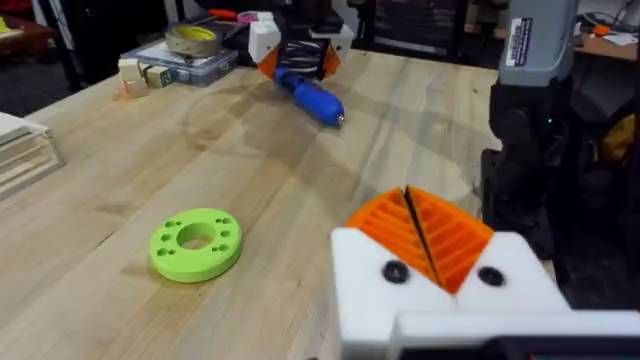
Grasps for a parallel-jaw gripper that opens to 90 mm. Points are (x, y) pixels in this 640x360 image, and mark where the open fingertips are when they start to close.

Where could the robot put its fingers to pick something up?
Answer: [[191, 244], [257, 254]]

